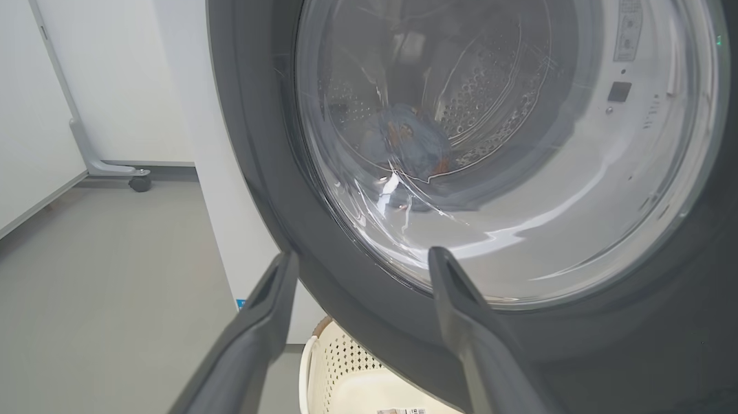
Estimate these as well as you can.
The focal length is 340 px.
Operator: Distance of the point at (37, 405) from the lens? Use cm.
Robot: 39.2
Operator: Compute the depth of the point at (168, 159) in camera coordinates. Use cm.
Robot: 101.2
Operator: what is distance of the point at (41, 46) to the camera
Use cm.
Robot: 80.8
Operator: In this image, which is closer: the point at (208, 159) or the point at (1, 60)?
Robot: point at (208, 159)
